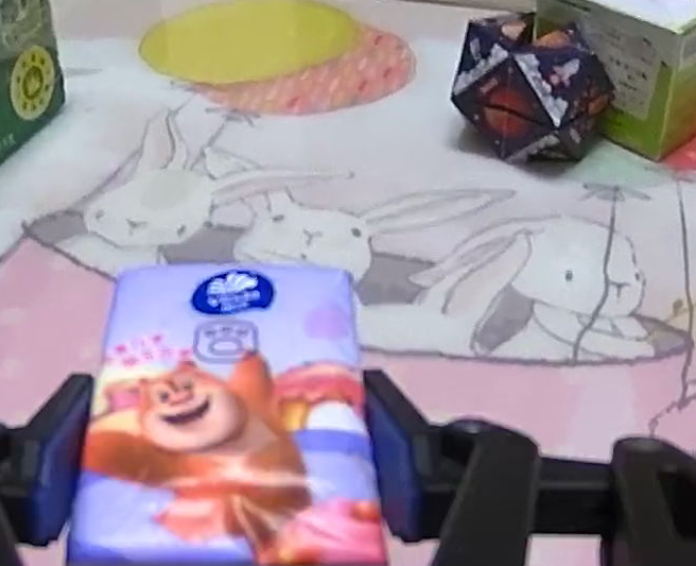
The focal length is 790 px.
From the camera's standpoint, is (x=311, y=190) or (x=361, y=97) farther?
(x=361, y=97)

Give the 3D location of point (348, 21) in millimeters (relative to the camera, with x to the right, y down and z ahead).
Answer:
(3, -162, 476)

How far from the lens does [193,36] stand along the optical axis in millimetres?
466

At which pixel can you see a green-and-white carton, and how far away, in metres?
[640,67], 0.332 metres

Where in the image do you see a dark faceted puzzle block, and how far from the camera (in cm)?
(534,88), 32.0 cm

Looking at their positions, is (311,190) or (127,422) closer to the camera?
(127,422)

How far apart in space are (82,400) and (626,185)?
0.287 m

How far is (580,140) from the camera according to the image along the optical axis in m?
0.343

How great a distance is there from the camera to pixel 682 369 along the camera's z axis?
25.5cm

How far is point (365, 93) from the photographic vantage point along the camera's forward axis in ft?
1.323

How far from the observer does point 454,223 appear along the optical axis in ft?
1.047

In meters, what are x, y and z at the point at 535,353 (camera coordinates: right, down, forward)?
(0.064, 0.024, 0.263)

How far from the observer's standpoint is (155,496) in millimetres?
98

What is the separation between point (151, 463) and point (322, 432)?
24mm

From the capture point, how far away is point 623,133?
0.356m

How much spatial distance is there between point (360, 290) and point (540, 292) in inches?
2.63

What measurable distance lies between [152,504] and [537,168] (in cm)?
28.6

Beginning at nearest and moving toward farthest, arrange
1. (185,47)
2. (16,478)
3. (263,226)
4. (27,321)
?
(16,478) < (27,321) < (263,226) < (185,47)

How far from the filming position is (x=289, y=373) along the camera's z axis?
117mm
